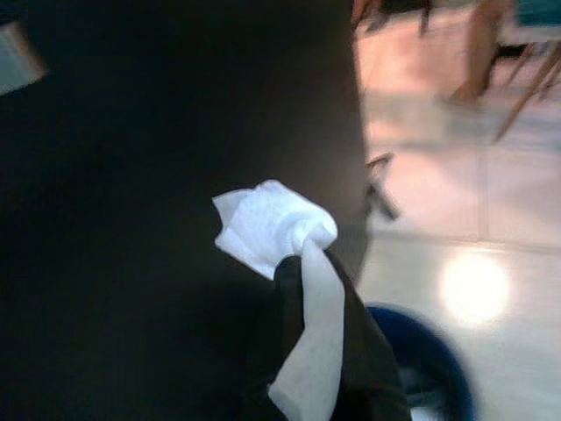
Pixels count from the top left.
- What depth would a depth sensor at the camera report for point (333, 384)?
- 0.07 meters.
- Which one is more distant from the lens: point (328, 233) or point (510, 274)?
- Point (510, 274).
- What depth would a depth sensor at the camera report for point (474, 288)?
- 0.89 meters.
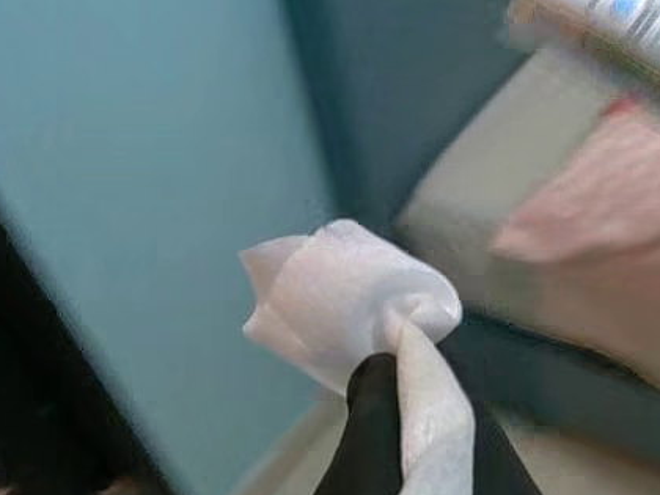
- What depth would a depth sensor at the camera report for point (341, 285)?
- 0.11 meters.
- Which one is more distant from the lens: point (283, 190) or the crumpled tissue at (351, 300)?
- Point (283, 190).
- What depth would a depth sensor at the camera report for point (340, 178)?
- 0.89 meters.
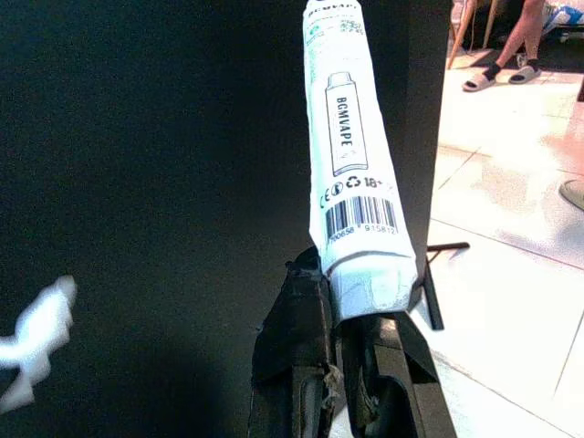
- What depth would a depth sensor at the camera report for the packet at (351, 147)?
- 0.09 meters.
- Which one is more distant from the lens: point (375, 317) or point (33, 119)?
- Point (33, 119).
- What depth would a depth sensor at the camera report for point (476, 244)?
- 1.06 meters.
